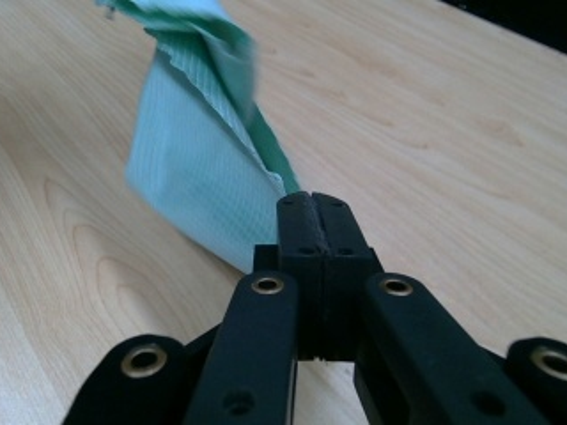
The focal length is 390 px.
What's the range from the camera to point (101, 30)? 363 mm
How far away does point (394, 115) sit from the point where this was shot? 309 mm
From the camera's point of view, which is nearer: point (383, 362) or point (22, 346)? Point (383, 362)
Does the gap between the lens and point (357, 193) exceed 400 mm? No
